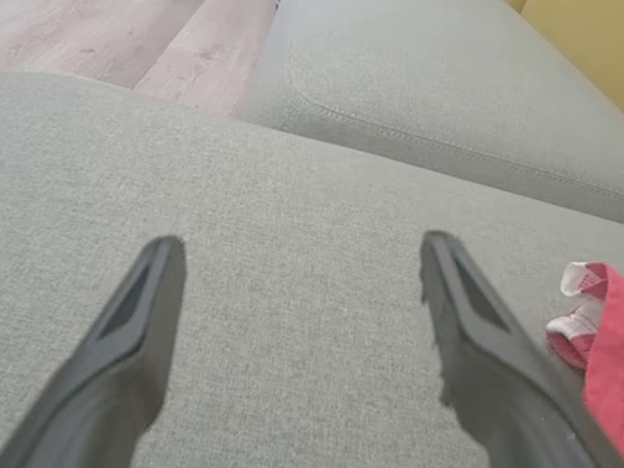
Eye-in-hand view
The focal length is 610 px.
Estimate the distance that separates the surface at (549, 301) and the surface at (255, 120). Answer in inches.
17.1 in
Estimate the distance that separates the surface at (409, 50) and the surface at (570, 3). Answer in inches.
28.6 in
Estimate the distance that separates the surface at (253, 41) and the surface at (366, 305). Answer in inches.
62.7 in
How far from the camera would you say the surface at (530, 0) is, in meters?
1.535 m
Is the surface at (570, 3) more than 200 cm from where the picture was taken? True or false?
False
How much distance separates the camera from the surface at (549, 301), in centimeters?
35.5 cm
